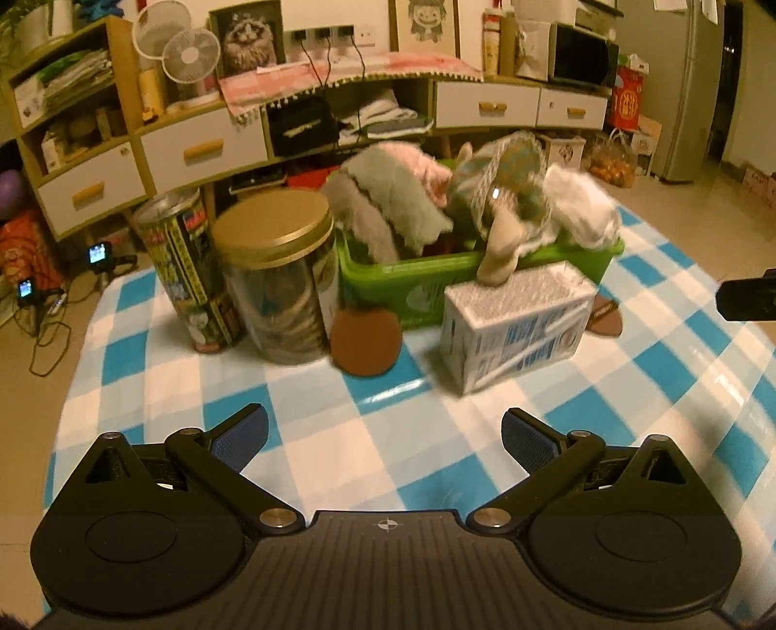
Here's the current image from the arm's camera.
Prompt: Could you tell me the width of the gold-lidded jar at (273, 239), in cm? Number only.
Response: 7.5

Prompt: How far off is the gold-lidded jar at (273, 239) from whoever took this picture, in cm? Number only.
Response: 19.9

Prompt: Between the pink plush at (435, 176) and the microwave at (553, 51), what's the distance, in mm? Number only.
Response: 1250

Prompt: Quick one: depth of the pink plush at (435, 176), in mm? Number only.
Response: 288

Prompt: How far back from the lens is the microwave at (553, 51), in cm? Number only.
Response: 94.5

